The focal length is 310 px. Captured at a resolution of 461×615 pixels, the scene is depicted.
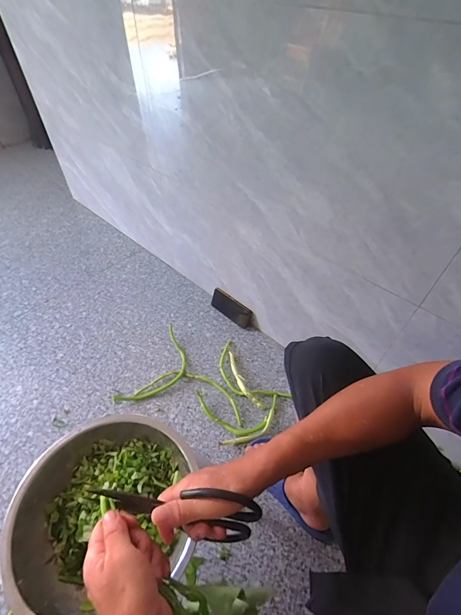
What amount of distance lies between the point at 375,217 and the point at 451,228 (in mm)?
121

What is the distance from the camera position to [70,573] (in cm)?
46.2

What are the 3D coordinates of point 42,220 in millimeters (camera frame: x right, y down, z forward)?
(-876, -406, 1459)

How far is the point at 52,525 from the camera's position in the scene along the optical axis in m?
0.496

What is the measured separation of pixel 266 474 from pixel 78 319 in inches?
36.90

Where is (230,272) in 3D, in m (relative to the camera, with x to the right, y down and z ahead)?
(0.001, -0.113, 1.000)

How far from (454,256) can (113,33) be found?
88.7 centimetres

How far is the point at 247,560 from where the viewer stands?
66.8 centimetres

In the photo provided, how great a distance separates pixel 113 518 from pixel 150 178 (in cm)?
93.7

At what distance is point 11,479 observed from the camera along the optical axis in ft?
2.482

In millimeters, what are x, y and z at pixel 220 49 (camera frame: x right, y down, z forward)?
(-18, -478, 582)

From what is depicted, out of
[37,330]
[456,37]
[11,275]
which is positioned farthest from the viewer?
[11,275]

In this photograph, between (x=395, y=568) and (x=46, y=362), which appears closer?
(x=395, y=568)

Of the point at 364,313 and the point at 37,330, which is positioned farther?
the point at 37,330

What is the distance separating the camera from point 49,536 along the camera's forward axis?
1.604 feet

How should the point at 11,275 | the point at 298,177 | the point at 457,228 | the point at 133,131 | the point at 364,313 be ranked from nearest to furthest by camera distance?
the point at 457,228 < the point at 298,177 < the point at 364,313 < the point at 133,131 < the point at 11,275

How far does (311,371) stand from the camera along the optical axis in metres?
0.469

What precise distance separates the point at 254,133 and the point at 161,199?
1.566 feet

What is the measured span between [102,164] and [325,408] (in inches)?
46.95

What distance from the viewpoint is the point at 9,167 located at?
1.788 m

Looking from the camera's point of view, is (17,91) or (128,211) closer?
(128,211)

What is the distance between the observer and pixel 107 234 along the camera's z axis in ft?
4.608

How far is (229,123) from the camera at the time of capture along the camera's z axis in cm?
67.7
